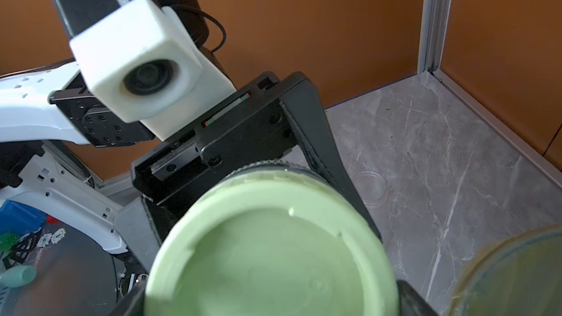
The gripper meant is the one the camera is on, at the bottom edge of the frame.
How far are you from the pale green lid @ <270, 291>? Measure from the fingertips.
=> Looks like 7 mm.
